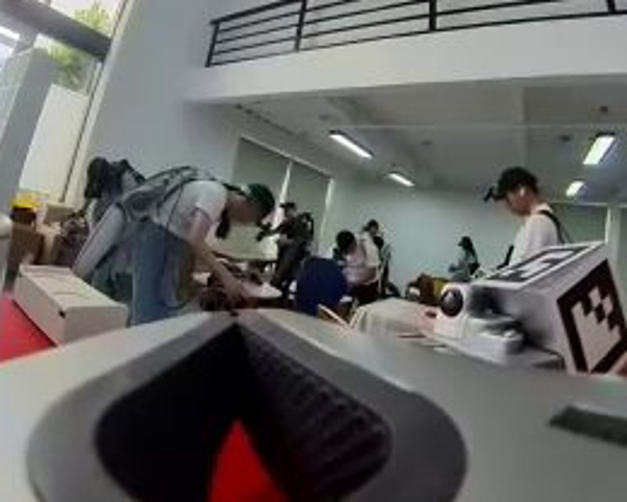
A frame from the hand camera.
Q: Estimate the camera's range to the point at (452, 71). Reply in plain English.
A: In this image, the depth of the point at (452, 71) is roughly 2.36 metres.
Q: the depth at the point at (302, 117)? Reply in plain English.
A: The point at (302, 117) lies at roughly 4.21 metres from the camera.
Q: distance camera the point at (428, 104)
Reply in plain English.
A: The z-distance from the camera to the point at (428, 104) is 3.31 metres.
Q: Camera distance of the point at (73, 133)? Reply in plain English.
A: Relative to the camera, the point at (73, 133) sits at a depth of 2.81 metres.
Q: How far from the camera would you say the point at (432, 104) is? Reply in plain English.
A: The point at (432, 104) sits 3.26 metres from the camera.
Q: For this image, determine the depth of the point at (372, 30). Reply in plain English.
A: The picture puts the point at (372, 30) at a depth of 2.78 metres.
